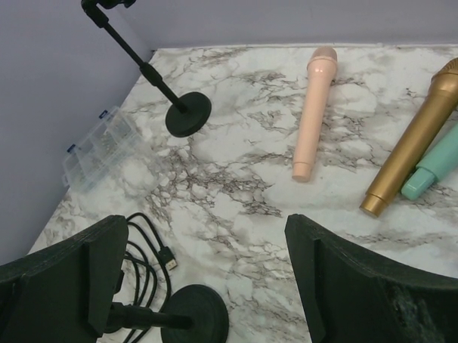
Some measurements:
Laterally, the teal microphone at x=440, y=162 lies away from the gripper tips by 10.6 inches to the right.
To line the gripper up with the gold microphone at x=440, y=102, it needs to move 11.3 inches to the right.
